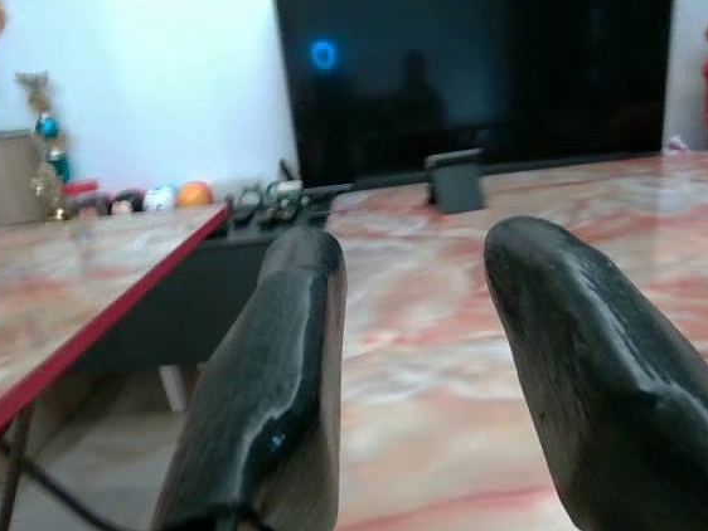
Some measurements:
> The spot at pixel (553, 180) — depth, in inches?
31.6
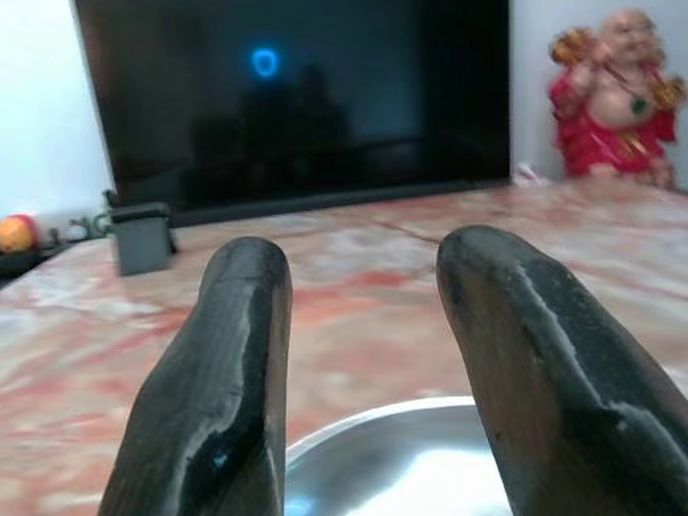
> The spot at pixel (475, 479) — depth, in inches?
9.1
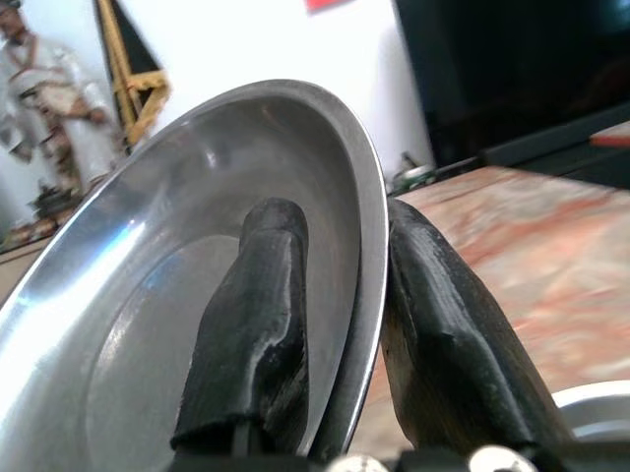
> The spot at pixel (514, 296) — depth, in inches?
14.9
